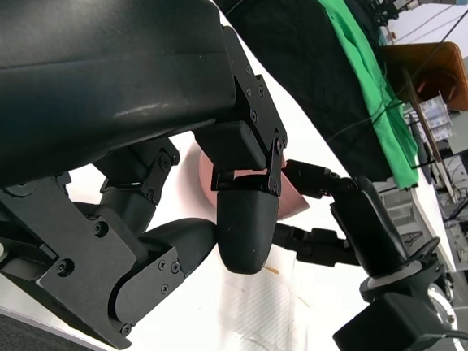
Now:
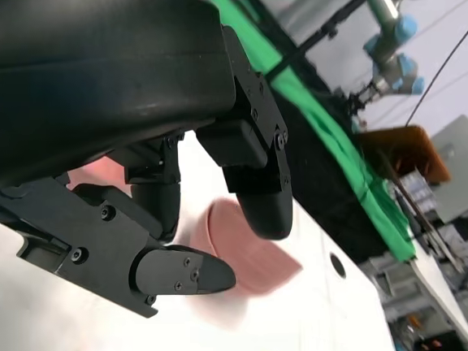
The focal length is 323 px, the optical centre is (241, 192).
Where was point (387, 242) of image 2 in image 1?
[392, 167]
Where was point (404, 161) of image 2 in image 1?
[428, 83]
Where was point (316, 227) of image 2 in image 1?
[325, 146]
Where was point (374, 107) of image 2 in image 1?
[409, 16]
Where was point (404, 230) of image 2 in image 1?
[411, 157]
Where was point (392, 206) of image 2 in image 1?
[405, 132]
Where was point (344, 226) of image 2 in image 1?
[352, 147]
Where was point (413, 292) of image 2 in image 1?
[405, 217]
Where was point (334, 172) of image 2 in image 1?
[352, 89]
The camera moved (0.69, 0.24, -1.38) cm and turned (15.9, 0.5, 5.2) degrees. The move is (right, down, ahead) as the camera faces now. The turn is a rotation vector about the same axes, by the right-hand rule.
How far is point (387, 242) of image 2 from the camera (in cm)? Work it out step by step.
Same point in image 1: (392, 167)
Lens distortion: small
Without the rotation = (392, 167) rotated by (-15.9, -0.5, -5.2) degrees = (391, 244)
Disparity in x = 391 - 387 = 4 px, too small to triangulate
Depth by eye ~ 101.9 cm
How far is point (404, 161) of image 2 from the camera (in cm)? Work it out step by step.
Same point in image 1: (428, 83)
Lens distortion: small
Without the rotation = (428, 83) rotated by (-15.9, -0.5, -5.2) degrees = (408, 162)
Disparity in x = 408 - 404 = 4 px, too small to triangulate
Depth by eye ~ 110.1 cm
